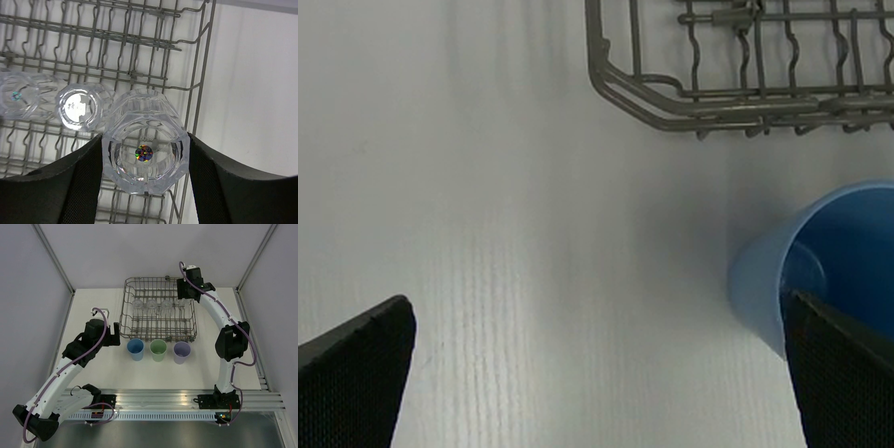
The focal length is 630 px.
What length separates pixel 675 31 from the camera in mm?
365

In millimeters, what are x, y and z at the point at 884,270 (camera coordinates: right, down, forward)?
(138, 22, 297)

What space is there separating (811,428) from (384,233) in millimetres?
281

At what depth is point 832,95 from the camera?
0.37 meters

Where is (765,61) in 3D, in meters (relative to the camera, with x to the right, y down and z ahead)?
(0.098, -0.094, 0.365)

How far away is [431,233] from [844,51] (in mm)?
260

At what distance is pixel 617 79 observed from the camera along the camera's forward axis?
0.35 meters

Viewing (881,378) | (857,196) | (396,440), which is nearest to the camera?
(881,378)

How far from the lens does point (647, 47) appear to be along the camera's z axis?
365mm

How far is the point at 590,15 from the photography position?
1.159 ft

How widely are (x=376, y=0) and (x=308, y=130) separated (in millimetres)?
85

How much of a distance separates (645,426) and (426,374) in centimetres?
12.5

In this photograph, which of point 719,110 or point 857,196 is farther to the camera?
point 719,110

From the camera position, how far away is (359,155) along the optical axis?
357mm

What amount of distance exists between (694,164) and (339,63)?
0.697 feet

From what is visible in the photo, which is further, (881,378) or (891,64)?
(891,64)

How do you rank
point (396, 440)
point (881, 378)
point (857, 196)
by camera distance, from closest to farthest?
point (881, 378) < point (857, 196) < point (396, 440)

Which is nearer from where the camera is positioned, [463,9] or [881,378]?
[881,378]

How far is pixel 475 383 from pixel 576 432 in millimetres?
63

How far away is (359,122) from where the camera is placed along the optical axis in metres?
0.36

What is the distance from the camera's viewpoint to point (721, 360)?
35.6 cm

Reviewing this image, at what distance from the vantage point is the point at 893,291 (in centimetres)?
29.1

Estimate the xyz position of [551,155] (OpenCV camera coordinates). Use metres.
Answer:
(-0.025, -0.039, 0.361)
